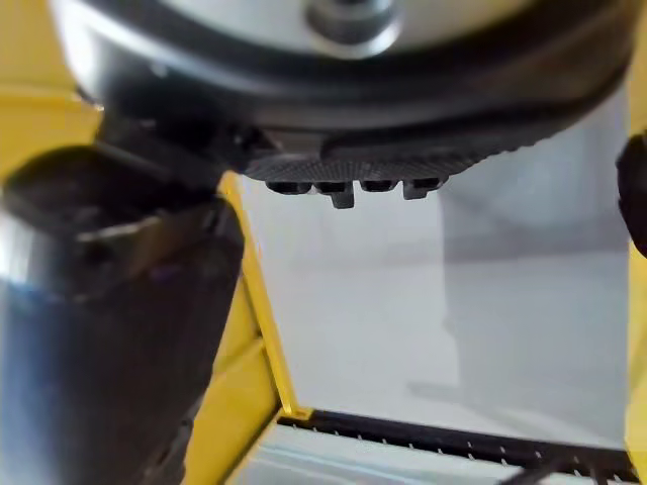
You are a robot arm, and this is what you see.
The distance from the camera to pixel (171, 461) comes out to 6.7 centimetres.
The camera sees pixel (141, 138) at a depth of 5.4 centimetres.
Pixel (482, 148) sits 6.2 centimetres from the camera.
